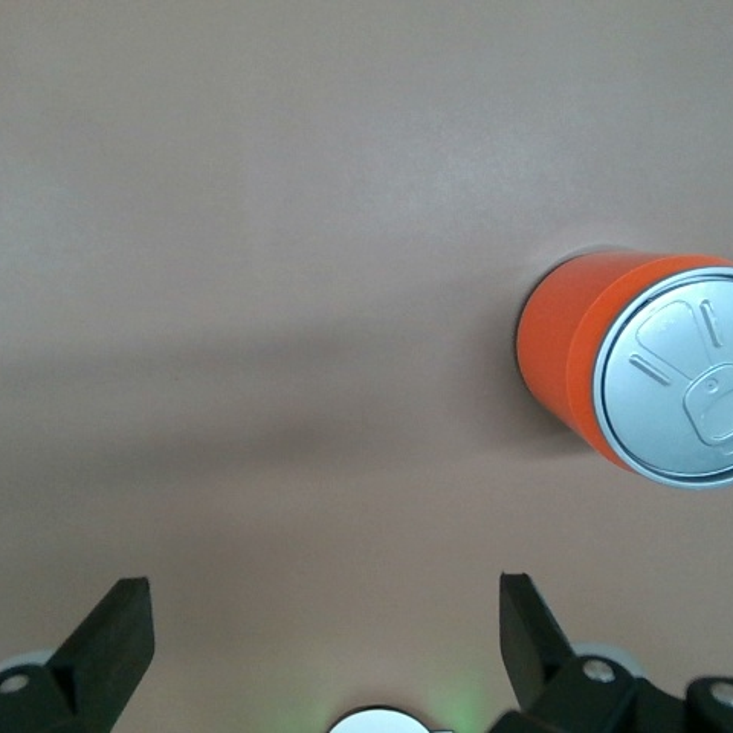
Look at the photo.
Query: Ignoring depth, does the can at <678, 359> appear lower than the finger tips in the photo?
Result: no
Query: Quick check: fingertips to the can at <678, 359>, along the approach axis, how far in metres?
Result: 0.262 meters
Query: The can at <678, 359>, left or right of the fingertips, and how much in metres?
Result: 0.238 meters right
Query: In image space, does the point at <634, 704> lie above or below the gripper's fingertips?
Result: below
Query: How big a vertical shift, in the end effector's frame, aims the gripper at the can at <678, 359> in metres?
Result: 0.036 meters up
